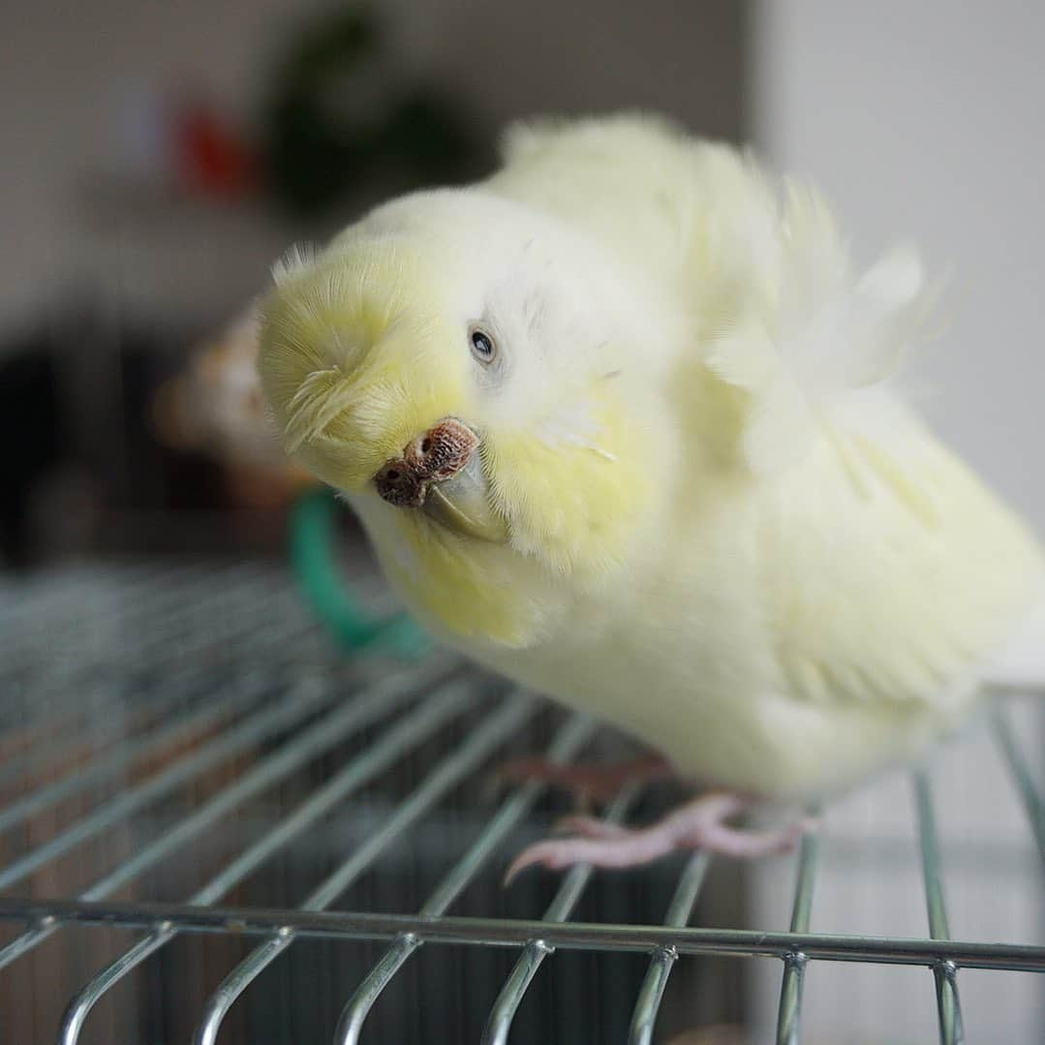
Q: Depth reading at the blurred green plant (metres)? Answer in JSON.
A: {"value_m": 1.483}
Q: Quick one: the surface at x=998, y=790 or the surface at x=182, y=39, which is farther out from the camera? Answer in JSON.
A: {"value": "surface at x=182, y=39"}
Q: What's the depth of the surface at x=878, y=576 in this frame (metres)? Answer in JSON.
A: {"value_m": 0.499}
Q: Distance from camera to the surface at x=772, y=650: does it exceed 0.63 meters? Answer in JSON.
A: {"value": false}
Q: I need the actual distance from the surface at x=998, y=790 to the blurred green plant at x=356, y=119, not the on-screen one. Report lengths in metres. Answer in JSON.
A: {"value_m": 0.883}
